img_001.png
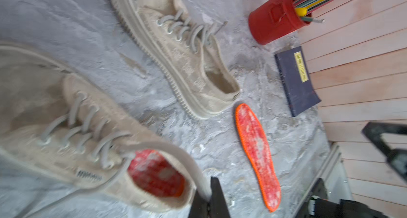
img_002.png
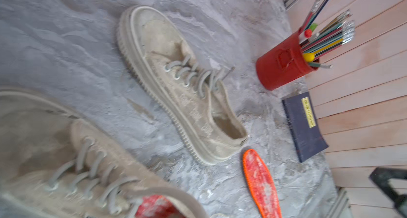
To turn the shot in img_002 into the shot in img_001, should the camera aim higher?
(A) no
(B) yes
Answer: A
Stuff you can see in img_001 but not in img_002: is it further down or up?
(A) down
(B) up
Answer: A
